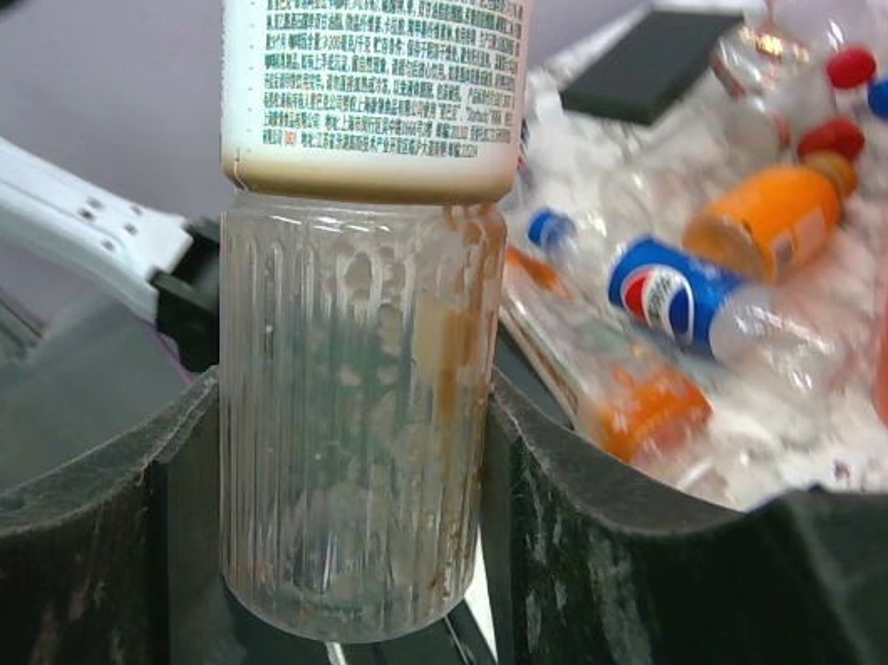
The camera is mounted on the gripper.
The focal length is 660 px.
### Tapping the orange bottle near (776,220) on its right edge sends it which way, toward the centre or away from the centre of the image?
Toward the centre.

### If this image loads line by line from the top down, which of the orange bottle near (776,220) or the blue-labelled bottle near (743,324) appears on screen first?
The orange bottle.

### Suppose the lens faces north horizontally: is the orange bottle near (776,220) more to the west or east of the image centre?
East.

